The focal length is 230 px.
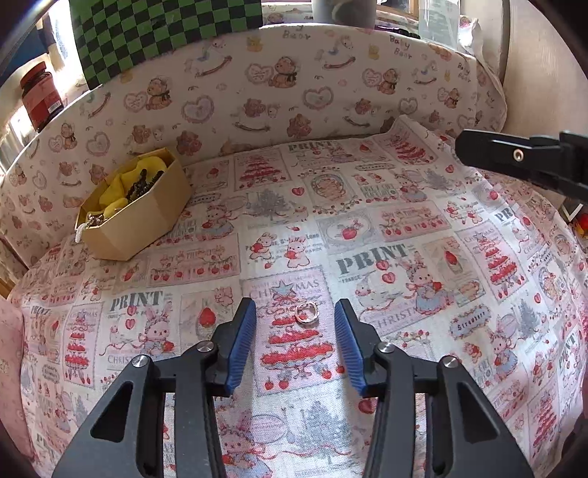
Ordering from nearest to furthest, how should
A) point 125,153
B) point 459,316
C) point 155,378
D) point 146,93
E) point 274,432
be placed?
point 155,378 < point 274,432 < point 459,316 < point 146,93 < point 125,153

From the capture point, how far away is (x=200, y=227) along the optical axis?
173 millimetres

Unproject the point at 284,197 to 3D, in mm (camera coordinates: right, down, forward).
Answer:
(-7, -41, 188)

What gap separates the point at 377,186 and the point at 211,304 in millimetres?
167

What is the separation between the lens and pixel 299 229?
167mm

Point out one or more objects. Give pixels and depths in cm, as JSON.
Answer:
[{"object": "tan box", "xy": [135, 217], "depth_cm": 14.1}]

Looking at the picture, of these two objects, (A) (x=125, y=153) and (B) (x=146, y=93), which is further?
(A) (x=125, y=153)

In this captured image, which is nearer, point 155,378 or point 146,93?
point 155,378

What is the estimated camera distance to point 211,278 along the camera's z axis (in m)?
0.145

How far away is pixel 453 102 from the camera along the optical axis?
0.232 m

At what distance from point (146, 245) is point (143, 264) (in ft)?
0.060

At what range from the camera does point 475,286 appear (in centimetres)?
12.3

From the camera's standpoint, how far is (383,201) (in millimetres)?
178

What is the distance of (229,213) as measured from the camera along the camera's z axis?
0.180m

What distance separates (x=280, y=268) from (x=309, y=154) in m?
0.148

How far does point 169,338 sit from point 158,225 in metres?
0.091

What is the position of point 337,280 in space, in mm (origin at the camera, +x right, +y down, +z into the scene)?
(28, 22, 140)

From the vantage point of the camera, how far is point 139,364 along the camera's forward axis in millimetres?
60
